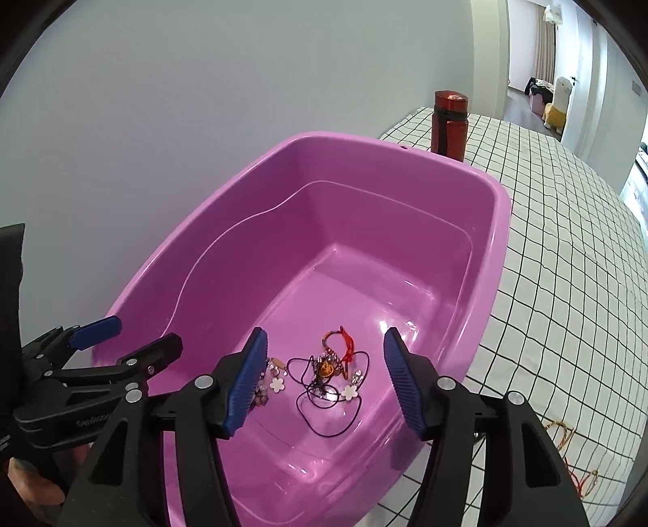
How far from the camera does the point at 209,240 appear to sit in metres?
0.24

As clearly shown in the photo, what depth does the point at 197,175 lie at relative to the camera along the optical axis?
0.908ft

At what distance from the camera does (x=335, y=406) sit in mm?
265

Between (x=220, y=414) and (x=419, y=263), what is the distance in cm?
28.9

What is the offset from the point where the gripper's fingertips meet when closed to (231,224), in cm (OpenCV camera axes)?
(-10.1, -9.2, 12.1)

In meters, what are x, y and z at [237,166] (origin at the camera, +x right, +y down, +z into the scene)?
(-0.126, -0.160, 0.320)

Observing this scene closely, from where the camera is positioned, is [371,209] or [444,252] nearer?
[444,252]

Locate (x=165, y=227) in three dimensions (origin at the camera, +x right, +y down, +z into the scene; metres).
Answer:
(-0.208, -0.064, 0.272)

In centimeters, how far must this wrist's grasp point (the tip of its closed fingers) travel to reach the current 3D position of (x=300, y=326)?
20.7

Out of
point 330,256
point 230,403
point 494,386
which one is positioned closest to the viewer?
point 230,403

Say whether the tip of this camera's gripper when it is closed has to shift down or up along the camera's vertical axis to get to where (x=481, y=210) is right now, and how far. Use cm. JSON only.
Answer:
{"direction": "up", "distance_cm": 9.5}

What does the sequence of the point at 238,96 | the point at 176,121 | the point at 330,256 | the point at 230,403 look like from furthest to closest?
the point at 330,256
the point at 238,96
the point at 176,121
the point at 230,403

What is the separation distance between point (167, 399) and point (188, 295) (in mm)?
191

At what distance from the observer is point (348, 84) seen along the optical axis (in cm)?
39.3

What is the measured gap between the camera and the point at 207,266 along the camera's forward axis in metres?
0.24

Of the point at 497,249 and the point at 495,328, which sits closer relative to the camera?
the point at 497,249

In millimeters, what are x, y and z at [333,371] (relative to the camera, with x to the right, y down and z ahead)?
(10, 113, 283)

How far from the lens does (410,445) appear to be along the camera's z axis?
87 mm

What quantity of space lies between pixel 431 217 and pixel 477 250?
2.67 inches

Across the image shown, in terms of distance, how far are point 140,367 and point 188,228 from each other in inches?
5.83

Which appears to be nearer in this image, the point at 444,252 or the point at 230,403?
the point at 230,403

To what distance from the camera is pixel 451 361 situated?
0.10 meters

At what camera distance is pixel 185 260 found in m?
0.22

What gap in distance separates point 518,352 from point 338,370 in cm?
24.6

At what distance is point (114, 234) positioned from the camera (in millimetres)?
215

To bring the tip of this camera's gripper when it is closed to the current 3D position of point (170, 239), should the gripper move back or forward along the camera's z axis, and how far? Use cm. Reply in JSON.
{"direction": "forward", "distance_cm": 7.4}

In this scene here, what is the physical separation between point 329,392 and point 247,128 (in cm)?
36.8
